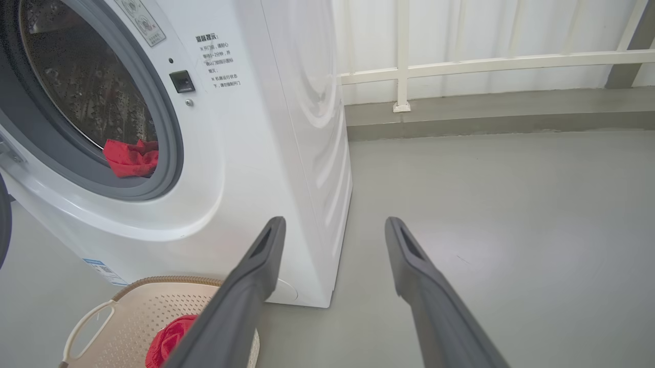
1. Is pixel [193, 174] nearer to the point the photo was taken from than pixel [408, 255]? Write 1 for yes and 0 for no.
0
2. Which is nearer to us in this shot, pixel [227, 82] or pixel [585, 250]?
pixel [227, 82]
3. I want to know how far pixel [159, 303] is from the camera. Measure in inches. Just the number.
19.8
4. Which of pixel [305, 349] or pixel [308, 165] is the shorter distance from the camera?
pixel [308, 165]
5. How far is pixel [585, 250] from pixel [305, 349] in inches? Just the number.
24.2
